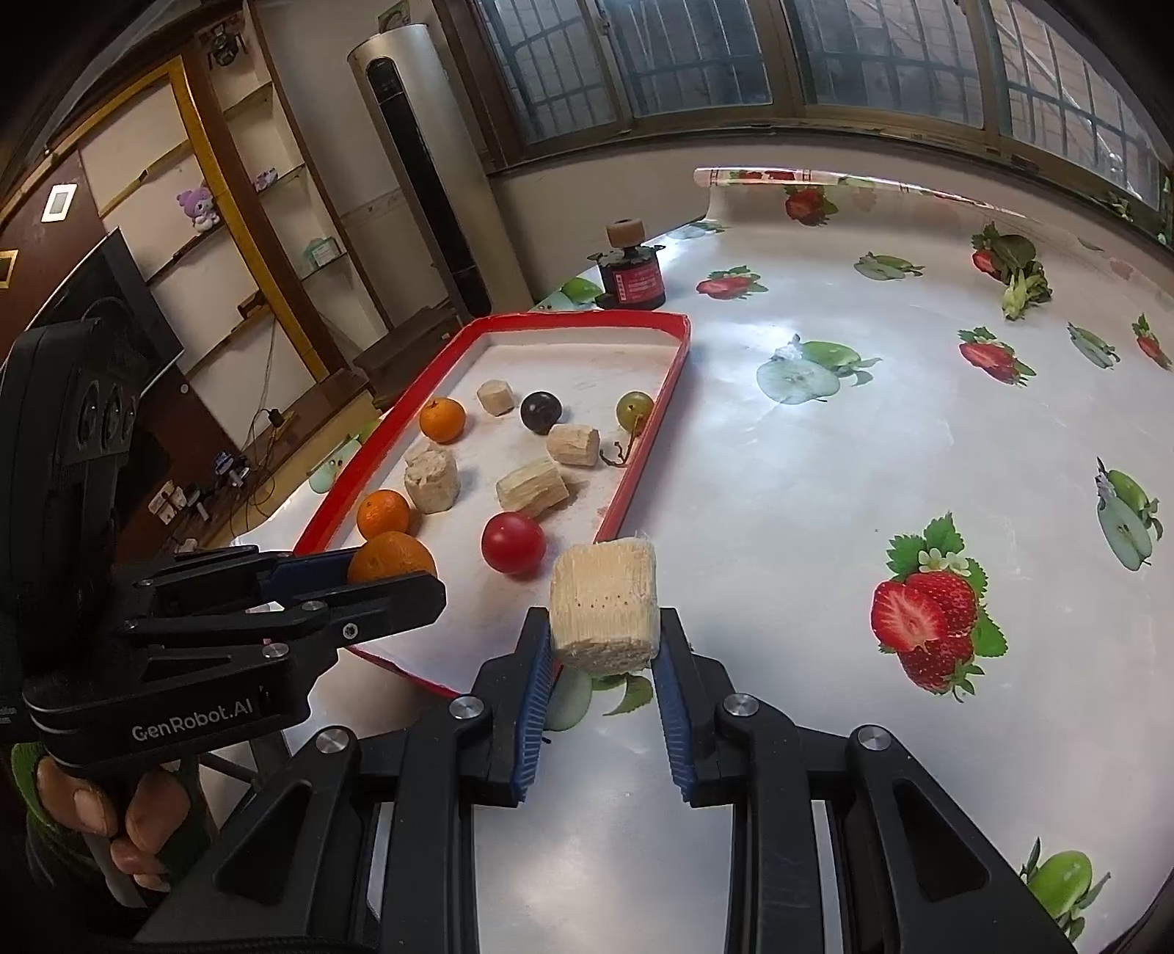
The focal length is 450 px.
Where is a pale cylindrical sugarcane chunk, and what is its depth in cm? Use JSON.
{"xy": [605, 614], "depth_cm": 10.7}
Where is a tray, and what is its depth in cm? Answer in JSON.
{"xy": [588, 356], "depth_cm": 35.5}
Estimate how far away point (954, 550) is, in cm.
17.3
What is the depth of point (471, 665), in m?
0.204
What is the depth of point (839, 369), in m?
0.281
